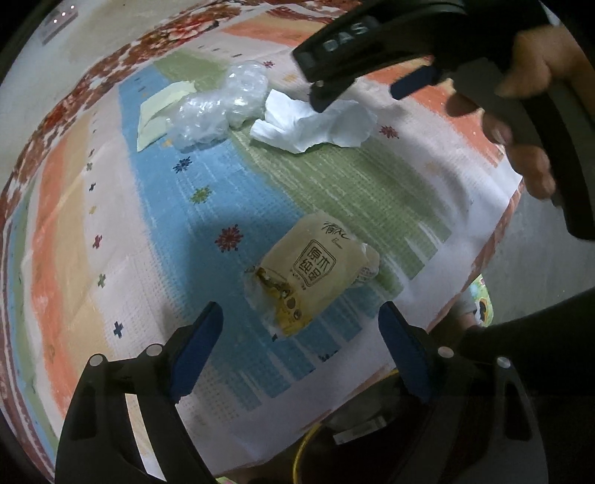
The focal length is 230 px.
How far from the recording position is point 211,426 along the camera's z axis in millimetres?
120

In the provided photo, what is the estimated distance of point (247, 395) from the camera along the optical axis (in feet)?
0.421

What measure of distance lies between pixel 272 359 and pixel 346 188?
143mm

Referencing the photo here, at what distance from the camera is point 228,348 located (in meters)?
0.140

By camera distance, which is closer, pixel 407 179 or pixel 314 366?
pixel 314 366

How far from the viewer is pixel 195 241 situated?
176 mm

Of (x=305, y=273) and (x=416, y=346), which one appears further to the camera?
(x=305, y=273)

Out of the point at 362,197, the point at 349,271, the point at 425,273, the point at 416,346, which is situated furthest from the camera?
the point at 362,197

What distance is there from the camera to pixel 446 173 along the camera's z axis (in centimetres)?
18.8

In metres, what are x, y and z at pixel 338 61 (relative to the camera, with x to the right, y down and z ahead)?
(0.018, -0.090, 0.084)

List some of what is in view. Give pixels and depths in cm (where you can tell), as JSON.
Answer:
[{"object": "striped cloth", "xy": [93, 223]}, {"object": "yellow snack packet", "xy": [312, 271], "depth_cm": 12.9}]

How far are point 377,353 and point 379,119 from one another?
23.3 cm

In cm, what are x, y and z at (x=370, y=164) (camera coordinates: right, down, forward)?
(6.4, -7.6, 19.4)

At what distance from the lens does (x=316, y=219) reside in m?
0.135

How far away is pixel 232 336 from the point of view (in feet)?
0.471

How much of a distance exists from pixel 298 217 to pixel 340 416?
12.36 inches

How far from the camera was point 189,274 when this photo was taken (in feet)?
0.540

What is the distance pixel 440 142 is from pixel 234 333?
27.4 cm
